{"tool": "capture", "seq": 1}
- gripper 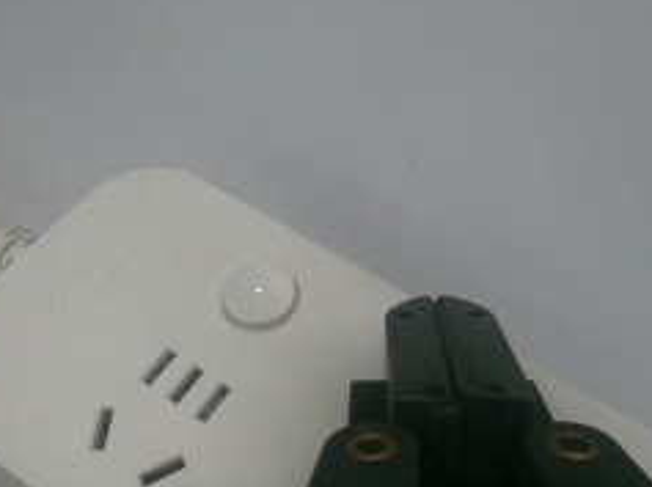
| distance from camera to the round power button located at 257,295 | 11.5 cm |
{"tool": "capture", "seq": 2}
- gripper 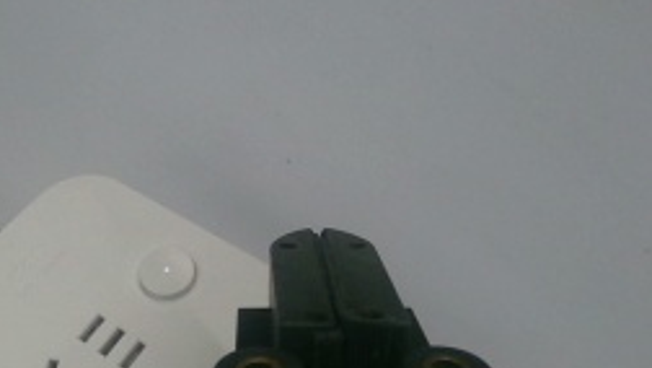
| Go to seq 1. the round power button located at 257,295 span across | 1.4 cm |
